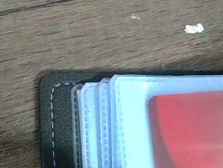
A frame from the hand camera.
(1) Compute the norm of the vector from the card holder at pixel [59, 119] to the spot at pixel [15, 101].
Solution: I'd say 1.5 cm.
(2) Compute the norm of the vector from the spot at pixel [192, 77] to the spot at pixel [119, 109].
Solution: I'd say 2.9 cm.
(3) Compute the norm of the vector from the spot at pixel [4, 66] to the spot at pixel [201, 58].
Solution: I'd say 7.4 cm.
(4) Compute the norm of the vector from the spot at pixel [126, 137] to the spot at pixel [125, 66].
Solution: I'd say 2.6 cm.
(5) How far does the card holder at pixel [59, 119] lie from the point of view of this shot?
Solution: 10.3 cm or so.
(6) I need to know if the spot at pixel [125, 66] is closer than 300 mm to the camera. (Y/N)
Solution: Y.
